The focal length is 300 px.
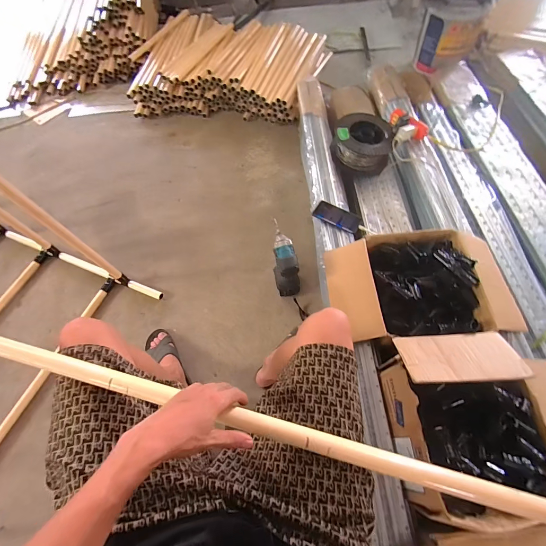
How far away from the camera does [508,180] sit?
1.128 meters

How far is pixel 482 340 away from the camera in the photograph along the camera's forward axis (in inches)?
28.67

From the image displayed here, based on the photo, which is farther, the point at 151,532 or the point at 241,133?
the point at 241,133

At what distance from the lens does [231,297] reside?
3.637 ft

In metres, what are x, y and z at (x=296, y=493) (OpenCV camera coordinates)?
(0.032, 0.297, 0.404)

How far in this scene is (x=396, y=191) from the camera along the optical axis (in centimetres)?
114.1

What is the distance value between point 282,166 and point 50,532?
4.409ft

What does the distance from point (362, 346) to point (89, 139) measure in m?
1.678

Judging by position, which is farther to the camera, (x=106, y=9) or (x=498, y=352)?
(x=106, y=9)

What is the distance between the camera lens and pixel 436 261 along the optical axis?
86.7 centimetres

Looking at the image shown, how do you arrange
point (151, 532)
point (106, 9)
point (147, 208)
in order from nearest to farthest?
point (151, 532)
point (147, 208)
point (106, 9)

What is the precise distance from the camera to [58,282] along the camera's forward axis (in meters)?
1.183

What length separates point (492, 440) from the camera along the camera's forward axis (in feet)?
2.160

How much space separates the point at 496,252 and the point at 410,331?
1.533ft

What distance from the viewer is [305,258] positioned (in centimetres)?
116.1

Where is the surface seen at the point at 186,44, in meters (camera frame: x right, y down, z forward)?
(-0.490, -1.294, 1.693)

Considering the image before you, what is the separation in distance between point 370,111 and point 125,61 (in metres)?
1.408

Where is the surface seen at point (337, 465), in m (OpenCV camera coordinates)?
(0.089, 0.268, 0.415)

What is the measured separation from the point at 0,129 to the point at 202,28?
125.9 centimetres

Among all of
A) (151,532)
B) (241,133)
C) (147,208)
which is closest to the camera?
(151,532)

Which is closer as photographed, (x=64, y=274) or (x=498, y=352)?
(x=498, y=352)

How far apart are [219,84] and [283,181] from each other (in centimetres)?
58.3

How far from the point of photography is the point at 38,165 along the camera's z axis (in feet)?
4.864
